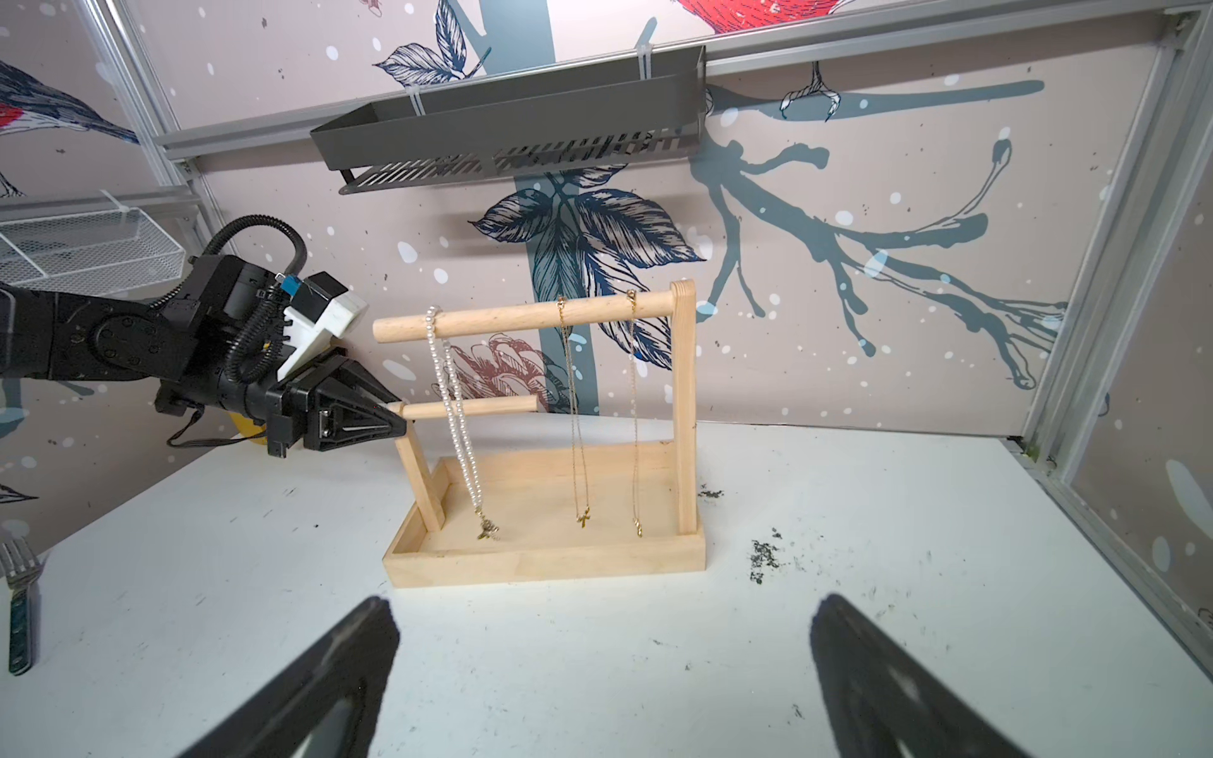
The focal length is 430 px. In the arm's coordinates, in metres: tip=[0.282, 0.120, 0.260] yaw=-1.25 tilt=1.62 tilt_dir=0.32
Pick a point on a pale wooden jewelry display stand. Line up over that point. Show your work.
Pale wooden jewelry display stand: at (545, 564)
Going straight down, the gripper lands: below the picture
Gap right in the picture ≈ -0.078 m
Gap up in the picture ≈ 0.231 m
Picture right, in the arm's axes = (cos(yaw), sin(yaw)) = (cos(-1.25), sin(-1.25)) = (0.315, -0.949)
Picture up, in the arm's axes = (-sin(yaw), cos(yaw)) = (0.949, 0.315)
Move = gap right × picture right + gap up × picture up = -0.078 × (0.315, -0.949) + 0.231 × (0.949, 0.315) = (0.195, 0.147) m
New position = tip + move = (0.282, 0.120) + (0.195, 0.147) = (0.477, 0.267) m
Distance to move = √(0.195² + 0.147²) = 0.244 m
Lined up before moving (within 0.02 m)? 0.244 ≥ 0.02, so no
